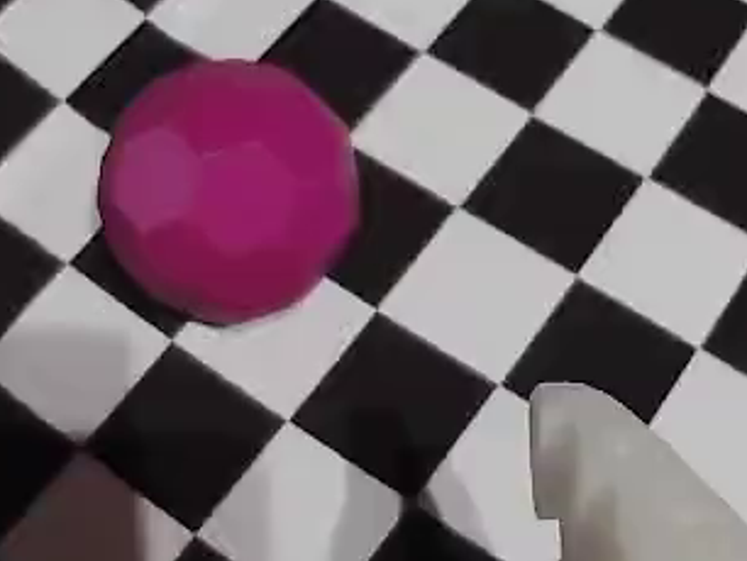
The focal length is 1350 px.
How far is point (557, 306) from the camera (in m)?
0.186
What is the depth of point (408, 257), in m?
0.190
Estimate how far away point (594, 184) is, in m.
0.196
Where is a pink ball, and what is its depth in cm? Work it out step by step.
Pixel: (230, 189)
Endpoints: (134, 97), (318, 282)
Size in the image = √((318 − 134)² + (282 − 97)²) = 261 px
Actual size ≈ 3.4 cm
Depth = focal length × actual size ÷ size in the image = 1350 × 3.4 ÷ 261 = 17.6 cm
